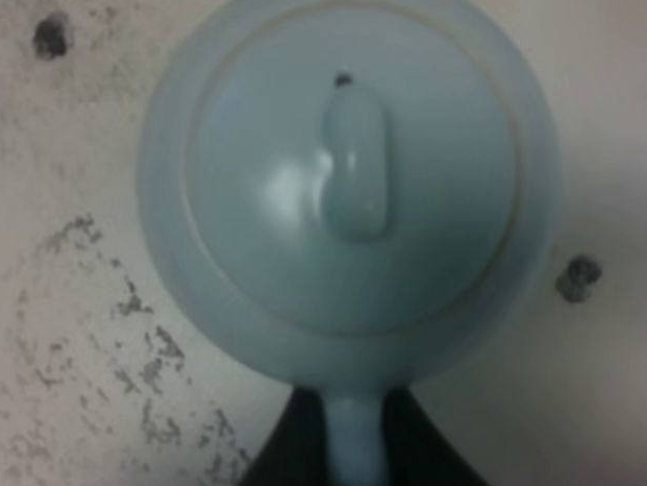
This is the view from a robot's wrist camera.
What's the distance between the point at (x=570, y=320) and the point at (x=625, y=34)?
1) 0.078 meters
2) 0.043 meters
1) 0.078 meters
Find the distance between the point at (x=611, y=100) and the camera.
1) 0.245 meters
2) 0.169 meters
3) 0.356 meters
2) 0.169 meters
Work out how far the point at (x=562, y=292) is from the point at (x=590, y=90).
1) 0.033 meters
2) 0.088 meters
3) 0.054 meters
3) 0.054 meters
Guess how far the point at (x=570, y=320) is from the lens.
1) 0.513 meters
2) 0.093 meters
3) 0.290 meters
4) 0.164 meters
4) 0.164 meters
